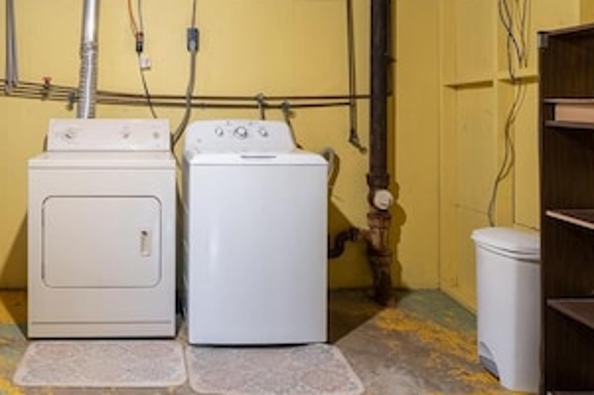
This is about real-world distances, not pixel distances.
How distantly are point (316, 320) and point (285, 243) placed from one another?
413mm

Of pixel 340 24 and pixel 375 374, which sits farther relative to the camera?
pixel 340 24

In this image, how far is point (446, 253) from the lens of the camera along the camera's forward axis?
3841 millimetres

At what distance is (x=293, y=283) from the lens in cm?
274

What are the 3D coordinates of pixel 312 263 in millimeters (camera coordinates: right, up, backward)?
(49, -312, -2752)

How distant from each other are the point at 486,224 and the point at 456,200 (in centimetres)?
34

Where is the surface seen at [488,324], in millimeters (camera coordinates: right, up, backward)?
(763, -531, -2624)

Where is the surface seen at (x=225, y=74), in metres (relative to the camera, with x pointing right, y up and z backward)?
(-0.46, 0.78, -3.48)

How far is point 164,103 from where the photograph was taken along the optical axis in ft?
11.1

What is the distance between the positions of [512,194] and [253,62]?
1615 mm

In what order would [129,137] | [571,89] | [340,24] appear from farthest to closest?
[340,24] > [129,137] > [571,89]

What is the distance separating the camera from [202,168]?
259cm

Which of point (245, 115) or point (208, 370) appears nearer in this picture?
point (208, 370)

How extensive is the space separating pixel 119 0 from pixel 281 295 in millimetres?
2033

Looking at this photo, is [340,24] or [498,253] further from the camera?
[340,24]

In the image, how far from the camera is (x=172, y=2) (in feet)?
11.0

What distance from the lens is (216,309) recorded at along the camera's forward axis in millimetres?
2664

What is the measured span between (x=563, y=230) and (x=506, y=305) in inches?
15.1

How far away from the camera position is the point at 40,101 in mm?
3186

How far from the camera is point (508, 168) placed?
3.21 meters

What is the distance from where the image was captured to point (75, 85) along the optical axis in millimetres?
3225

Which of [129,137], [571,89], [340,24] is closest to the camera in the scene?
[571,89]

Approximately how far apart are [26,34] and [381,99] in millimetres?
2231
